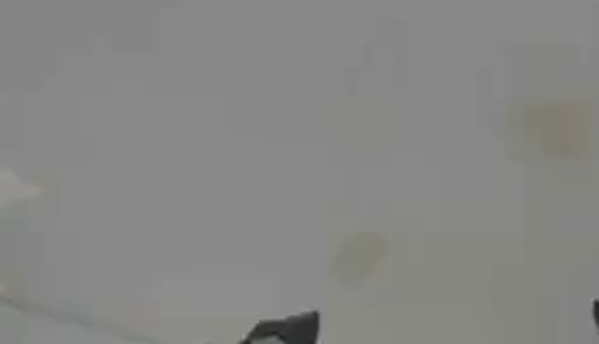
In the real scene, the surface at (398, 135) and the surface at (322, 175) are separated by 3.4 in, point to point.
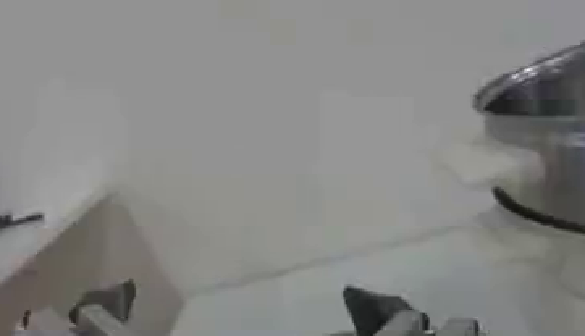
In the real scene, the surface at (545, 16) and the surface at (391, 91) are separated by 7.6 in, point to point.
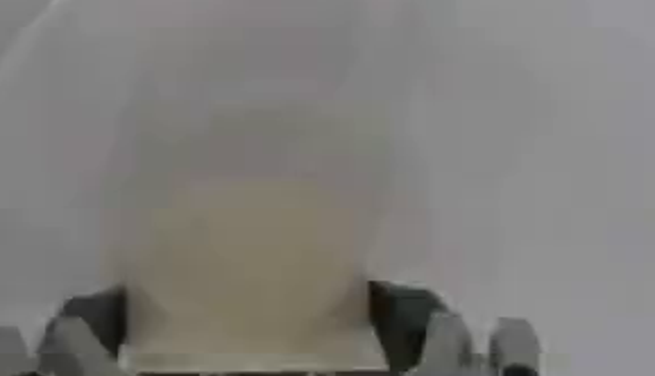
In the real scene, the surface at (386, 211) and the surface at (50, 193) are separated by 4.2 in, point to point.
